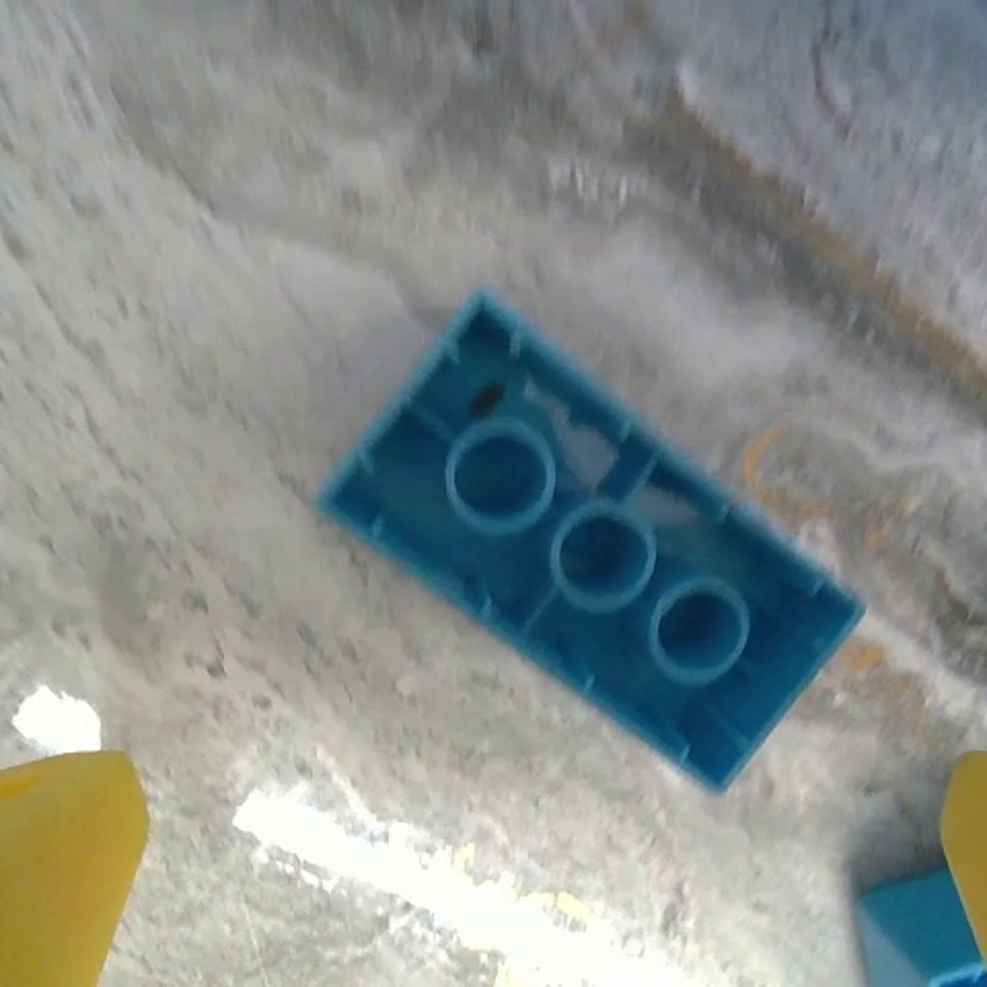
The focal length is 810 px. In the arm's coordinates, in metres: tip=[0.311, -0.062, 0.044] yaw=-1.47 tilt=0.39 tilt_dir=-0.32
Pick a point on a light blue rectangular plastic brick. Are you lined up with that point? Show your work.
Light blue rectangular plastic brick: at (593, 566)
Where the gripper would land: (508, 706)
Error right in the image ≈ 0.009 m
Error up in the image ≈ 0.024 m
Image right, in the arm's axes = (cos(yaw), sin(yaw)) = (cos(-1.47), sin(-1.47)) = (0.101, -0.995)
Image up, in the arm's axes = (-sin(yaw), cos(yaw)) = (0.995, 0.101)
Move = error right × image right + error up × image up = 0.009 × (0.101, -0.995) + 0.024 × (0.995, 0.101) = (0.025, -0.007) m
New position = tip + move = (0.311, -0.062) + (0.025, -0.007) = (0.336, -0.069) m
Length of the move = √(0.025² + (-0.007)²) = 0.026 m
Lined up (within 0.02 m)? 0.026 ≥ 0.02, so no
